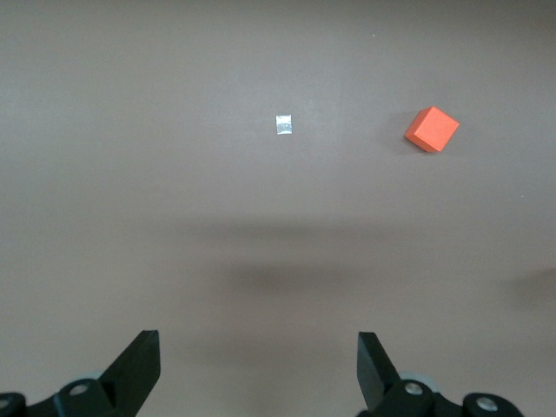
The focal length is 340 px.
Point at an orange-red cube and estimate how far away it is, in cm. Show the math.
Pixel: (433, 128)
Endpoints: (415, 118), (448, 140)
Apparent size = √((448 − 415)² + (140 − 118)²) = 40 px
Actual size ≈ 5.8 cm
Distance = focal length × actual size ÷ apparent size = 340 × 5.8 ÷ 40 = 49.3 cm
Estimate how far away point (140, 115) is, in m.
0.56
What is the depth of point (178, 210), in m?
0.58
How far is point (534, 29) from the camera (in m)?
0.51
